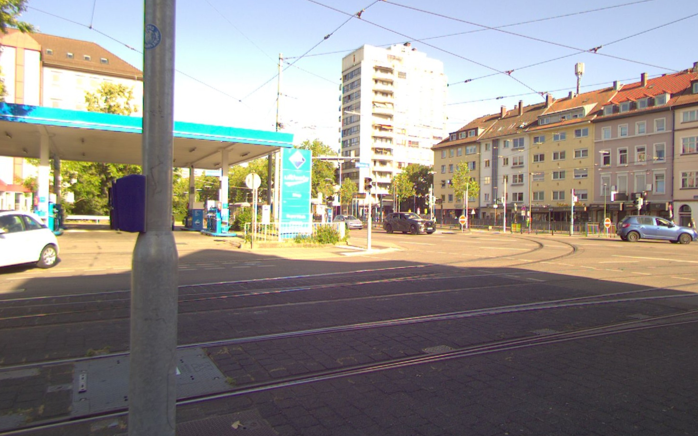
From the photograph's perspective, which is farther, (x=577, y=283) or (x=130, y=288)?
(x=577, y=283)

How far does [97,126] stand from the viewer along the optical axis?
20246 mm

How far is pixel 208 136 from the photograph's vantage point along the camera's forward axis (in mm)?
22925

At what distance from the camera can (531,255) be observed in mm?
14947

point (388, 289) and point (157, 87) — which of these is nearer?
point (157, 87)

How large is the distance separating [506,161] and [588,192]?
15.3 m

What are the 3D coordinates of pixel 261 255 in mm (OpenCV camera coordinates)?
(-2820, 1164, 15302)

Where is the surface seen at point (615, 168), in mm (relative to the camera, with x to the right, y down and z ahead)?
(34395, -6081, 59730)

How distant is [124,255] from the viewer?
46.6 ft

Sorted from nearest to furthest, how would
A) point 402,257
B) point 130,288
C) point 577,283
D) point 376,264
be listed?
point 130,288, point 577,283, point 376,264, point 402,257

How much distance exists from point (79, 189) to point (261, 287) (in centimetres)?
4312

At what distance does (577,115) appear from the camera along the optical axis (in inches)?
2524

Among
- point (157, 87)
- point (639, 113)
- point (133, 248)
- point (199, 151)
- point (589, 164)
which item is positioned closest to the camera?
point (157, 87)

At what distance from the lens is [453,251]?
16506mm

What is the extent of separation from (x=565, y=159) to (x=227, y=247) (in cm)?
6106

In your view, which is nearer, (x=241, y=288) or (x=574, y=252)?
(x=241, y=288)

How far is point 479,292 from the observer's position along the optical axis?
7815 millimetres

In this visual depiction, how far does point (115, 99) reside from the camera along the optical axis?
5084 centimetres

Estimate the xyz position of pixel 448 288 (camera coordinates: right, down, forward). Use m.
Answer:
(1.77, 1.20, 8.33)

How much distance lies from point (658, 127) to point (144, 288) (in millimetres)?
62923

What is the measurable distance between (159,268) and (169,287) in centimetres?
377

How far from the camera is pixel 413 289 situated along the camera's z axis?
8.34 metres

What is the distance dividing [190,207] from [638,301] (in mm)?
28722
